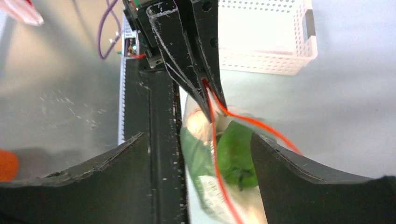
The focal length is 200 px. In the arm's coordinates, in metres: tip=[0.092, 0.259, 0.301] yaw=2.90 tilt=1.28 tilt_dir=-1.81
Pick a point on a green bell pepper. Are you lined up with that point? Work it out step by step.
Green bell pepper: pixel (236, 154)
Where the gripper would land, going straight down: (200, 157)
Error right in the image ≈ 0.038 m
Error up in the image ≈ -0.001 m
Image right, in the arm's axes = (cos(yaw), sin(yaw)) = (cos(2.90), sin(2.90)) = (-0.971, 0.239)
Image up, in the arm's axes = (-sin(yaw), cos(yaw)) = (-0.239, -0.971)
Move = error right × image right + error up × image up = 0.038 × (-0.971, 0.239) + (-0.001) × (-0.239, -0.971) = (-0.037, 0.010) m
Target = tip + move = (0.092, 0.259) + (-0.037, 0.010) = (0.055, 0.269) m
Length of the move = √((-0.037)² + 0.010²) = 0.038 m
Lined up (within 0.02 m)? 0.038 ≥ 0.02, so no
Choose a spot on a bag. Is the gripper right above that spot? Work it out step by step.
Bag: pixel (206, 154)
Where the gripper would land, going straight down: (200, 157)
Error right in the image ≈ 0.007 m
Error up in the image ≈ 0.003 m
Image right, in the arm's axes = (cos(yaw), sin(yaw)) = (cos(2.90), sin(2.90)) = (-0.971, 0.239)
Image up, in the arm's axes = (-sin(yaw), cos(yaw)) = (-0.239, -0.971)
Move = error right × image right + error up × image up = 0.007 × (-0.971, 0.239) + 0.003 × (-0.239, -0.971) = (-0.008, -0.001) m
Target = tip + move = (0.092, 0.259) + (-0.008, -0.001) = (0.084, 0.258) m
Length of the move = √((-0.008)² + (-0.001)²) = 0.008 m
Lined up (within 0.02 m)? 0.008 < 0.02, so yes
